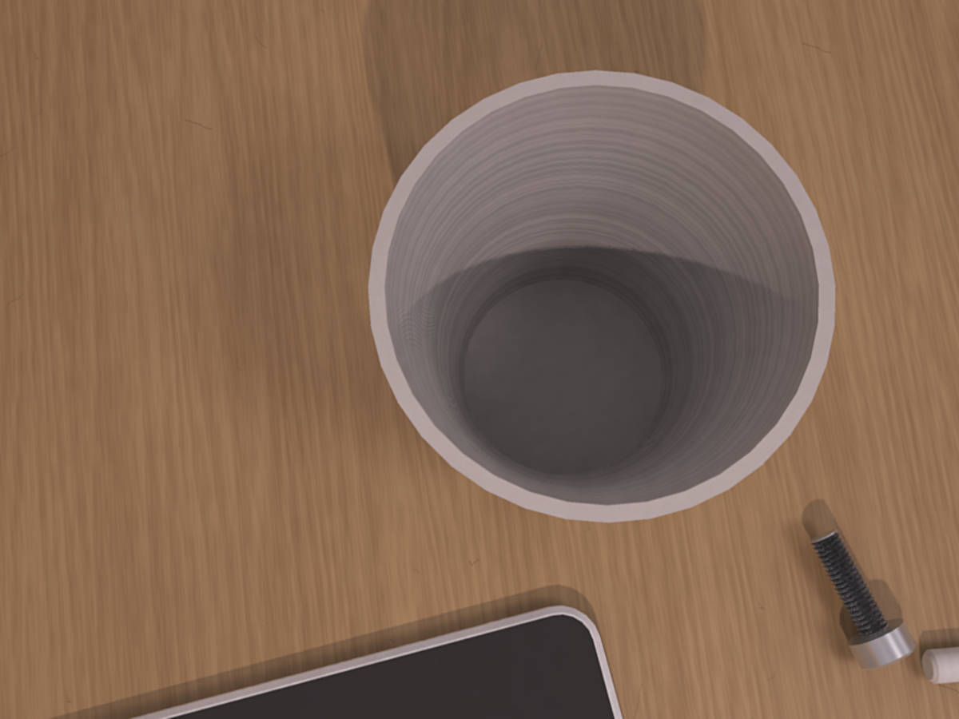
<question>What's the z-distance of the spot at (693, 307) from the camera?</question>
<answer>0.245 metres</answer>
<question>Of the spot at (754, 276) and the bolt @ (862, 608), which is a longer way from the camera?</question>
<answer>the bolt @ (862, 608)</answer>
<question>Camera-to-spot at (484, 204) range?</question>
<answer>0.223 metres</answer>
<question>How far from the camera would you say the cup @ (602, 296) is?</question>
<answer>0.279 metres</answer>
